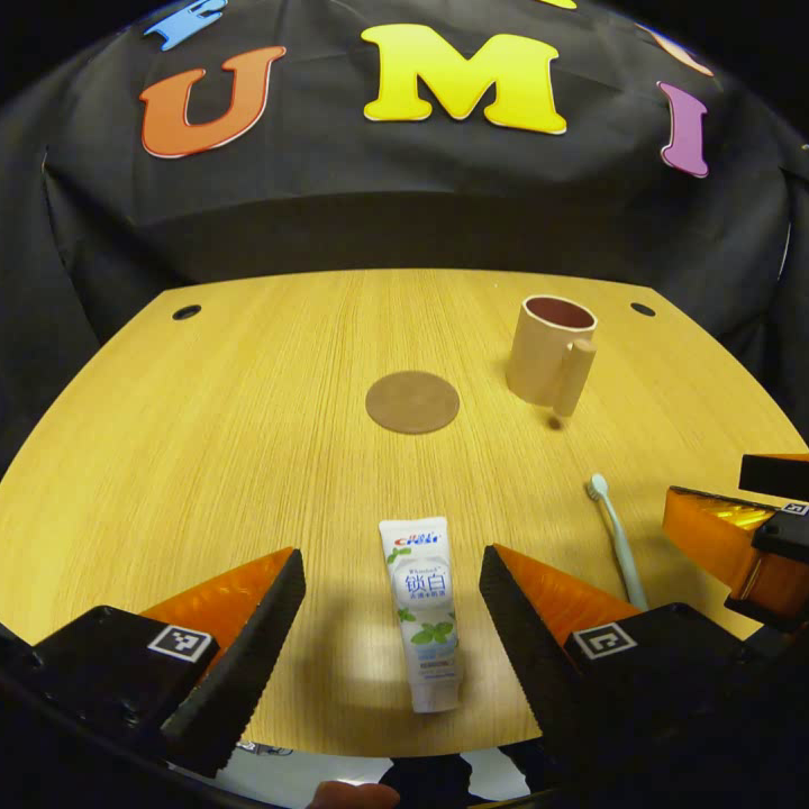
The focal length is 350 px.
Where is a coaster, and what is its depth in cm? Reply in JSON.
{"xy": [412, 401], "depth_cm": 31.4}
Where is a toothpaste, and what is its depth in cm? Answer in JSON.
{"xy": [420, 612], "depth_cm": 15.8}
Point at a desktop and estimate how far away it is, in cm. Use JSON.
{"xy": [220, 427], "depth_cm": 28.4}
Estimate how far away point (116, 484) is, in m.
0.225
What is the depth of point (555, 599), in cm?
9.3
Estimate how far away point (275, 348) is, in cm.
38.2
